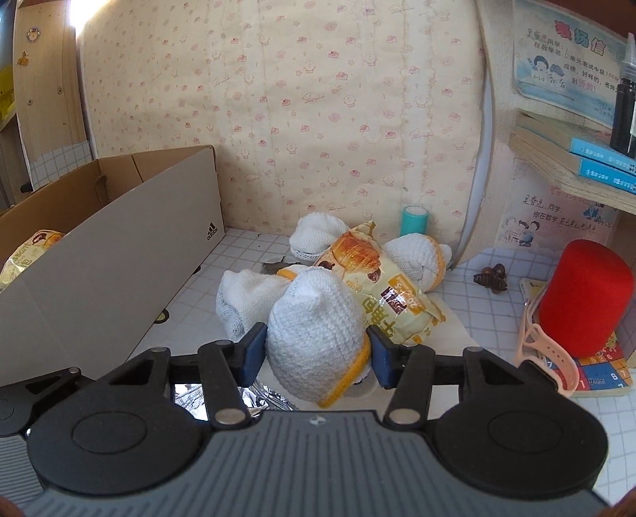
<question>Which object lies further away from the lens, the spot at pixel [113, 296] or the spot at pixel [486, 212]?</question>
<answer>spot at pixel [486, 212]</answer>
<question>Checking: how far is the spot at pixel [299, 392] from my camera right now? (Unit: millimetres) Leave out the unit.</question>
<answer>113</answer>
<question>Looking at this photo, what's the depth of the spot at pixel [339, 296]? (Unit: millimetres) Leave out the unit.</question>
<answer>123</answer>
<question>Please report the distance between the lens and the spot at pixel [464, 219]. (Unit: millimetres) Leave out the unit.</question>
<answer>275</answer>
